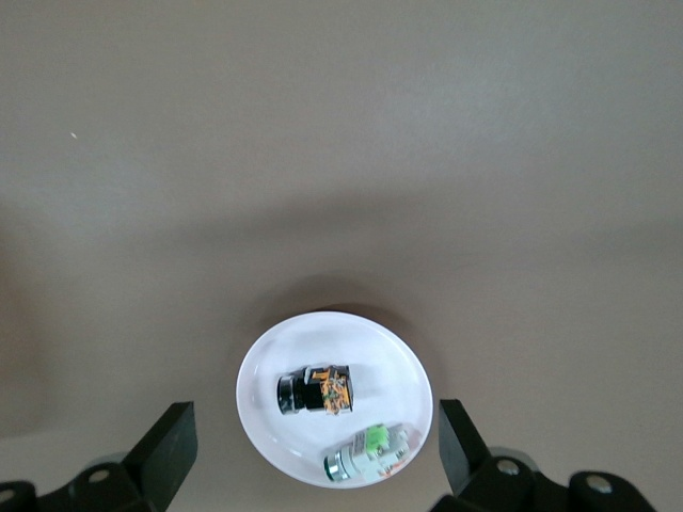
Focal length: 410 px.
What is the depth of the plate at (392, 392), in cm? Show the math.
Real span: about 18.4 cm
Opposite edges: (237, 400), (431, 400)
Span in the image = 431 - 237 = 194 px
Distance = focal length * real span / span in the image = 410 * 18.4 / 194 = 38.9 cm
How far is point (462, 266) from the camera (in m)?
0.362
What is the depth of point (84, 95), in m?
0.361
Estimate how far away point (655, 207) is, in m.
0.334
